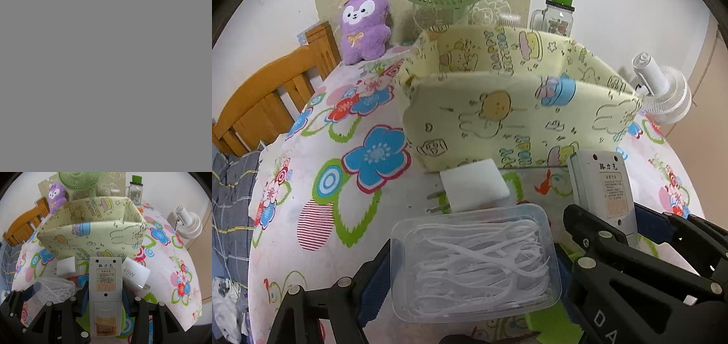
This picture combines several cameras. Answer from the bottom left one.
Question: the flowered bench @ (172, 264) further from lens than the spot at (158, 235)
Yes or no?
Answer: No

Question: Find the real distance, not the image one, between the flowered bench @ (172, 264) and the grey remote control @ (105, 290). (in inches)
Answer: 7.7 inches

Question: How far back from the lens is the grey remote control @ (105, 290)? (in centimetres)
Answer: 9.8 centimetres

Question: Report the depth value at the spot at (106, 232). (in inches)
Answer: 4.3 inches

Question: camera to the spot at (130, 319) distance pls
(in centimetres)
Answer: 12.1 centimetres

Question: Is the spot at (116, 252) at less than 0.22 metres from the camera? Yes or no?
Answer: Yes

